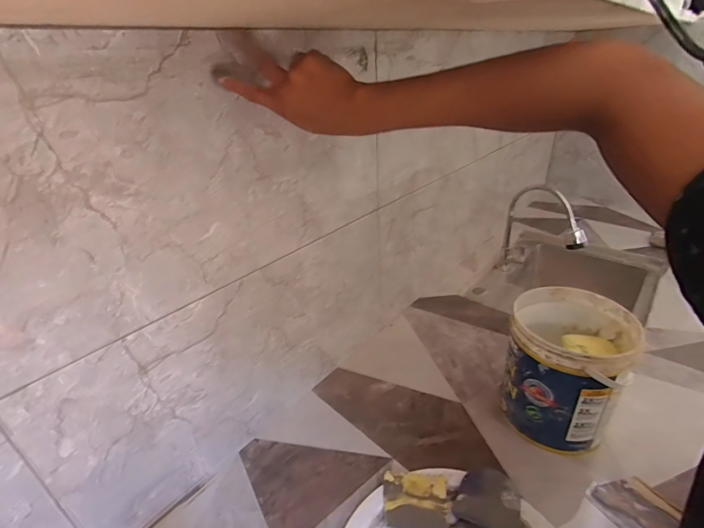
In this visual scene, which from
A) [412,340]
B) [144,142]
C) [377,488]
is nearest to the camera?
[144,142]

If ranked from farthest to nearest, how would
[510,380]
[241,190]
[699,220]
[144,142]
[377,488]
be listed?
1. [510,380]
2. [377,488]
3. [241,190]
4. [144,142]
5. [699,220]

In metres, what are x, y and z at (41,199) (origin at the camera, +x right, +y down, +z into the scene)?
(-0.277, -0.057, 0.335)

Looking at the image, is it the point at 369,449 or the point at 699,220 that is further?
the point at 369,449

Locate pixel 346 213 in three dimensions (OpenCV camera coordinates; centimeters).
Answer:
(-0.9, -9.0, 66.9)

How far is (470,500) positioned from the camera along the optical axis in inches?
19.72

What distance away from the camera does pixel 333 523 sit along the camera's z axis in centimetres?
52.1

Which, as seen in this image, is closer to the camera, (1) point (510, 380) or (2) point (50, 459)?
(2) point (50, 459)

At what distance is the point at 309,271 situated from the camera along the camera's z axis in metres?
0.64

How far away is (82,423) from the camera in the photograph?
16.28 inches

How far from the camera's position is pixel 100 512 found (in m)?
0.47

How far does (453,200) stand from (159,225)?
2.393ft

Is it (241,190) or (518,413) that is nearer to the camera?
(241,190)

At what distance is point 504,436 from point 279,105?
0.59 m

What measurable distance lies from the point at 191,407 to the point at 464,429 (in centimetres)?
43.2

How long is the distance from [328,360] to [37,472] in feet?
1.50

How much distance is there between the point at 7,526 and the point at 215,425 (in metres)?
0.24

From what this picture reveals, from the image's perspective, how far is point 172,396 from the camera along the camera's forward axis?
19.60 inches

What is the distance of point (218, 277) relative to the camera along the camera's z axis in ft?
1.65

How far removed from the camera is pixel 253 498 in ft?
1.83

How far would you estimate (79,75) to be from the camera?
1.081 ft

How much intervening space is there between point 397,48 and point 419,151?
20.3cm

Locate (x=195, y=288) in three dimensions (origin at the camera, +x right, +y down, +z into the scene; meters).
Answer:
(-0.201, 0.032, 0.480)
